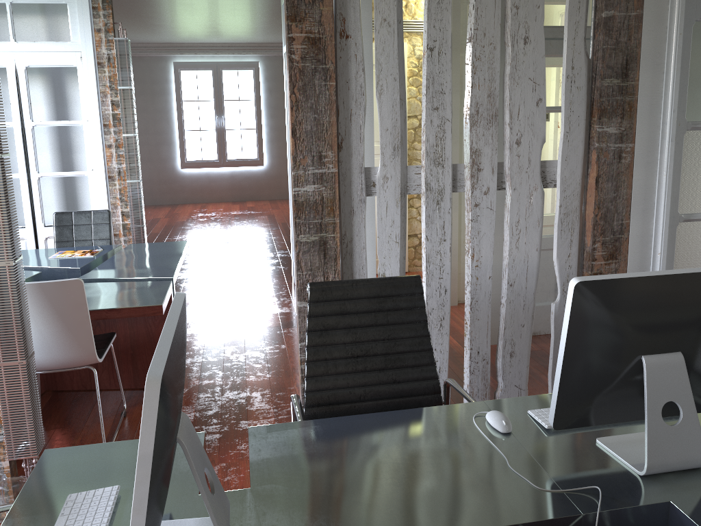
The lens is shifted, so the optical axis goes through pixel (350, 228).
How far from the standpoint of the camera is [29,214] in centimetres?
520

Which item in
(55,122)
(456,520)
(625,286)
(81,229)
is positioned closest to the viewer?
(456,520)

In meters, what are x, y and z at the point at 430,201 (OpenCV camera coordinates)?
(0.33, -0.11, 2.50)

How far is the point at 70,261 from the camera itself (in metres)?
4.16

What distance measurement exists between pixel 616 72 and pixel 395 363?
1.50 meters

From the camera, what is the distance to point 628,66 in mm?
2512

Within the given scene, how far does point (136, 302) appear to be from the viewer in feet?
10.5

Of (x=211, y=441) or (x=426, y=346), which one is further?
(x=211, y=441)

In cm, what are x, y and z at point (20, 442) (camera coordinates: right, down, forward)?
(-130, 84, 240)

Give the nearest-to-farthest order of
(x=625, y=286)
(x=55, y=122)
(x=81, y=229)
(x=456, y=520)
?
(x=456, y=520)
(x=625, y=286)
(x=81, y=229)
(x=55, y=122)

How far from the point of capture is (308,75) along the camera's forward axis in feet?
7.49

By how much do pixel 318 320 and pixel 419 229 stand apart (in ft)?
13.7

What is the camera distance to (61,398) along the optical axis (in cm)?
357

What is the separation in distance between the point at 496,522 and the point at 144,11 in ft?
26.4

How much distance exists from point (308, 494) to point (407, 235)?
485cm

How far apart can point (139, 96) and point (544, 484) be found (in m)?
11.3

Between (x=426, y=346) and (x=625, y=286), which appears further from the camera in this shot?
(x=426, y=346)

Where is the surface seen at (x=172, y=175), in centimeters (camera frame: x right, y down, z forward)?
(-344, -103, 1169)

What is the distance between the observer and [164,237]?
8462mm

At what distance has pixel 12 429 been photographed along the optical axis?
2387 mm

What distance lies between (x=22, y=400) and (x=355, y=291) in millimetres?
1389

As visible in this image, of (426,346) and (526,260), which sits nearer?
(426,346)

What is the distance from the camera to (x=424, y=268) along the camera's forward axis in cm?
256
